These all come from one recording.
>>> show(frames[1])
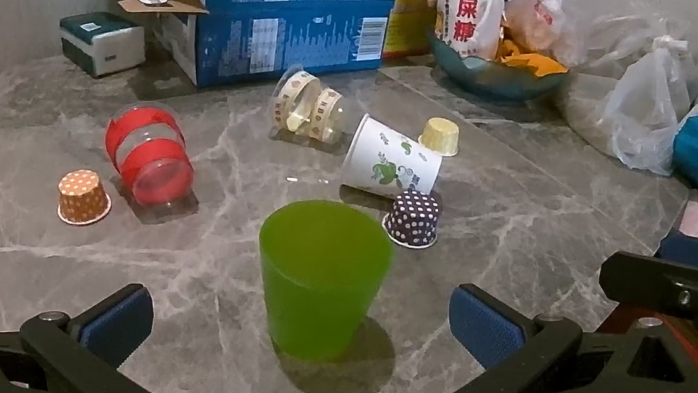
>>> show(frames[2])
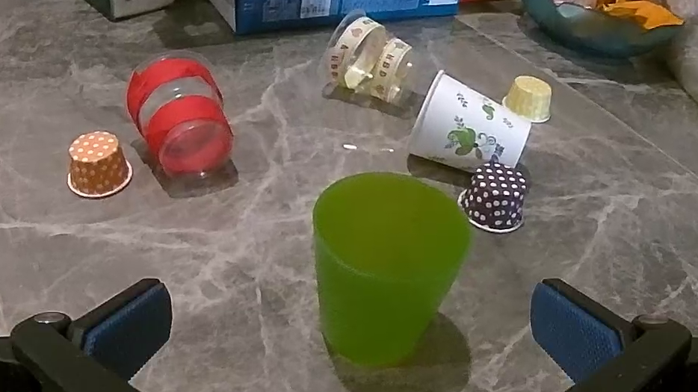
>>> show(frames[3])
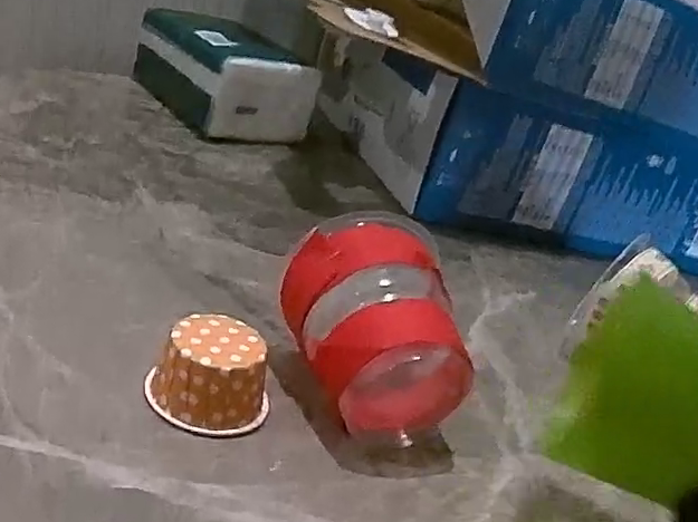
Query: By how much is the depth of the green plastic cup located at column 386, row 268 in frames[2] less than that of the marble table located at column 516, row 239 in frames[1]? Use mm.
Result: 151mm
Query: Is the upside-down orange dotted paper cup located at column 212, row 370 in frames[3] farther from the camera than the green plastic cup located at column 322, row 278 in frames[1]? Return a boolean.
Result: true
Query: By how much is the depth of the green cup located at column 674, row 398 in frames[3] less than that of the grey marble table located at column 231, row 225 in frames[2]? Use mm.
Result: 91mm
